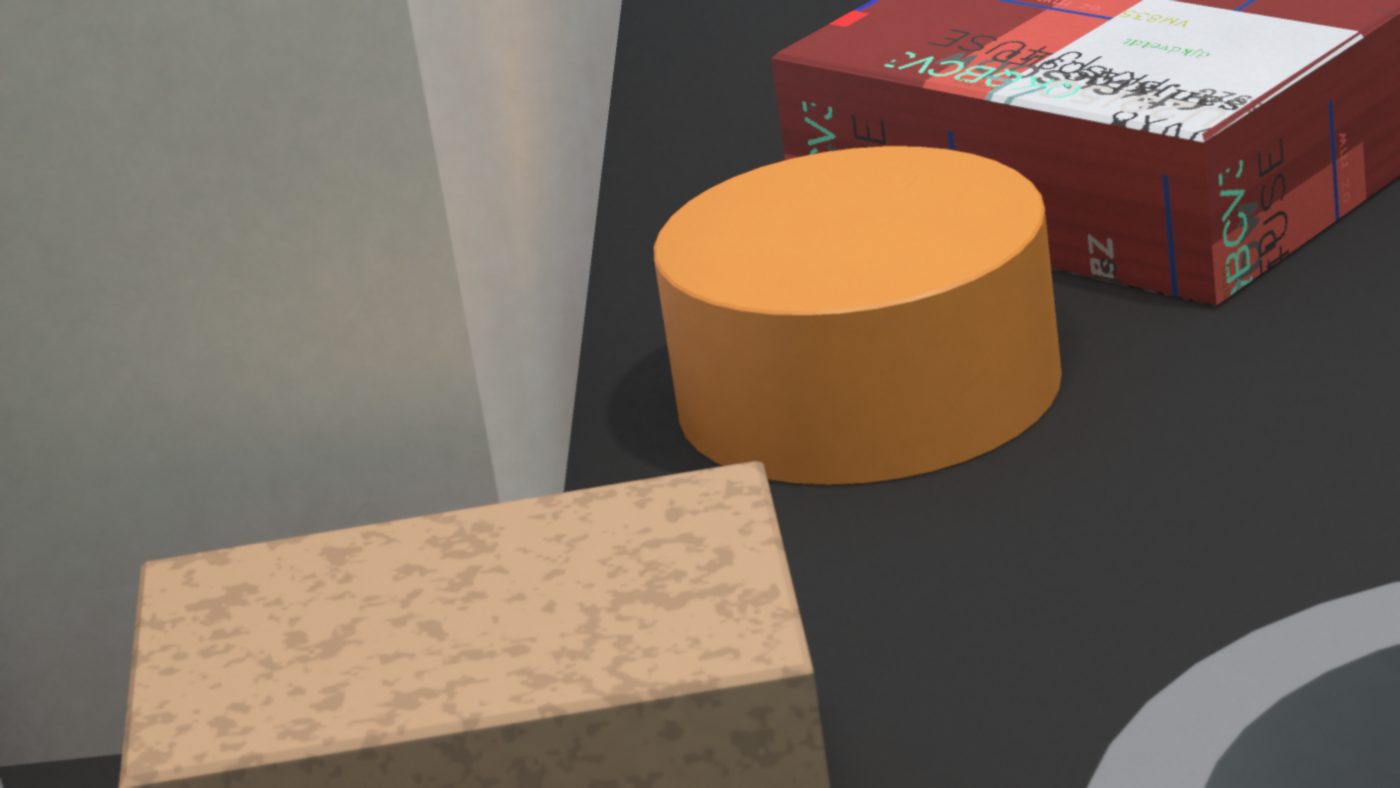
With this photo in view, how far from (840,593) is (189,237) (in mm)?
97

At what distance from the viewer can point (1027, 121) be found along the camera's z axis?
0.512 m

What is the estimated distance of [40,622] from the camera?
42.7cm

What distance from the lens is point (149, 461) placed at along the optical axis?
417mm

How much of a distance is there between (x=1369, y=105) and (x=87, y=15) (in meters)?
0.211

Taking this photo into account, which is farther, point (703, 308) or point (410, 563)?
point (703, 308)

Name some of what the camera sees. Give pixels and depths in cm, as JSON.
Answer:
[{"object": "cylinder", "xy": [860, 314], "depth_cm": 45.9}]

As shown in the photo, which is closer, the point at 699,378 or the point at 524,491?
the point at 524,491

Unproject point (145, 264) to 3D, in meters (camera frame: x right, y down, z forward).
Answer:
(-0.063, -0.015, 0.405)

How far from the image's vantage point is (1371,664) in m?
0.373

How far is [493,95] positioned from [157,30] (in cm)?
7.0

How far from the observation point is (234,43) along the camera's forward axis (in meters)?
0.393

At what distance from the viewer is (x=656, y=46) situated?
62.6 cm

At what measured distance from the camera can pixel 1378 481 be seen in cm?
45.3

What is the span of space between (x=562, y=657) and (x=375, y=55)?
0.073 m

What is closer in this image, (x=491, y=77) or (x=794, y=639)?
(x=794, y=639)

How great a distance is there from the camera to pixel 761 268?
474 millimetres

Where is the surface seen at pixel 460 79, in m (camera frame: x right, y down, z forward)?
(-0.029, -0.038, 0.425)
